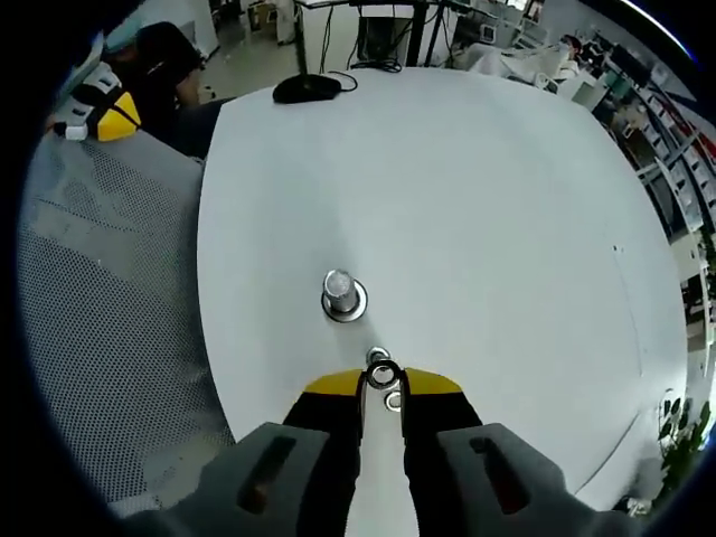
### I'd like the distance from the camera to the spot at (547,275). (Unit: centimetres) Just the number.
22.1

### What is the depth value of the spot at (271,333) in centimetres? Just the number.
18.9

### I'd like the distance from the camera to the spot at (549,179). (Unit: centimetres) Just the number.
27.5

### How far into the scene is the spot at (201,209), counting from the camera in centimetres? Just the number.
22.7

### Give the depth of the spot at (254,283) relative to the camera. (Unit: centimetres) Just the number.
20.3

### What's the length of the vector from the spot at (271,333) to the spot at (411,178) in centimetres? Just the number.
21.6

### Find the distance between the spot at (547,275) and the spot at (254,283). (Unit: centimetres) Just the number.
31.6

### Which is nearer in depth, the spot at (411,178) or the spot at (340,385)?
spot at (340,385)

